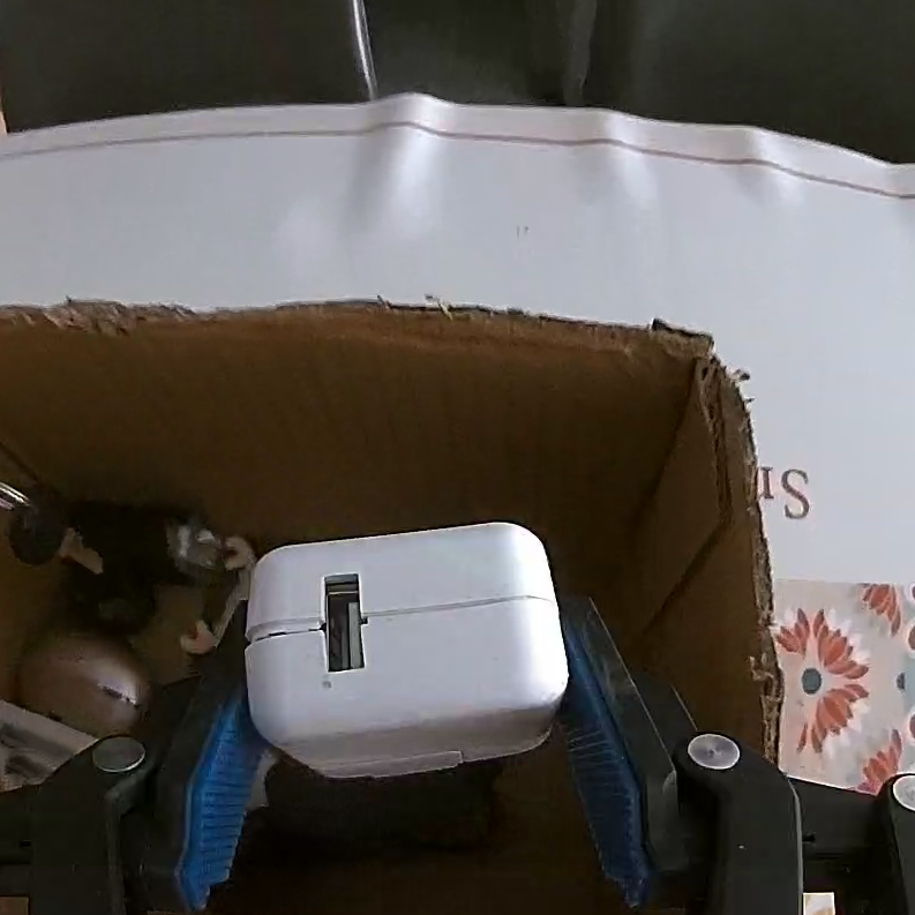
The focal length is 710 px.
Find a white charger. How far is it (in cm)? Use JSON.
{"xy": [410, 652], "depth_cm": 8.9}
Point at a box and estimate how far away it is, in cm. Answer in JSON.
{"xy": [615, 455], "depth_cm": 17.8}
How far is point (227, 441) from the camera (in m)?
0.20
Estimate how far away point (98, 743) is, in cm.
7.7
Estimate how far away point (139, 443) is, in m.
0.21
